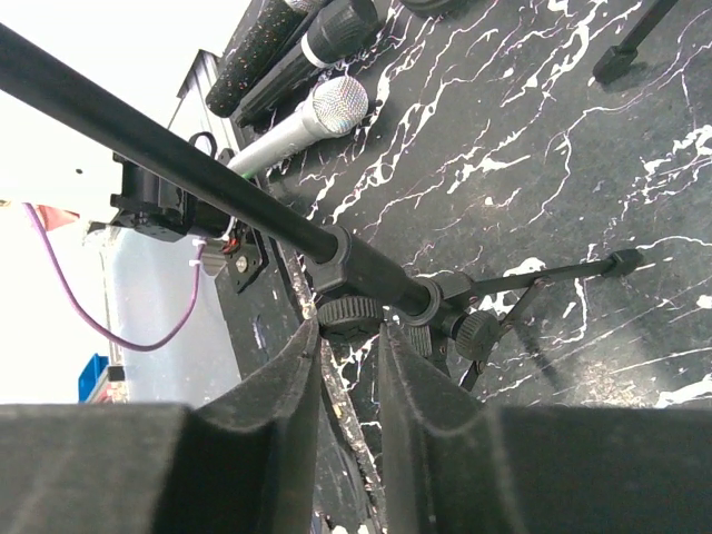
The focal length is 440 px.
(1) Tell me the distance from the viewpoint to the ribbed collar at (354, 309). In inches, please. Roughly is fine.
Solution: Roughly 6in from the viewpoint.
(2) What distance is the point at (616, 345) from the camera at in inches? Roughly is fine.
Solution: The point at (616, 345) sits about 9in away.
(3) distance from camera to the point at (250, 247) in inches? Roughly is fine.
Solution: Its depth is about 20in.
(4) quick q: the point at (376, 156) under 32in from the cam? (Y/N)
Solution: Y
(5) nearer the camera? the point at (356, 401) or the point at (228, 191)
Solution: The point at (228, 191) is closest.
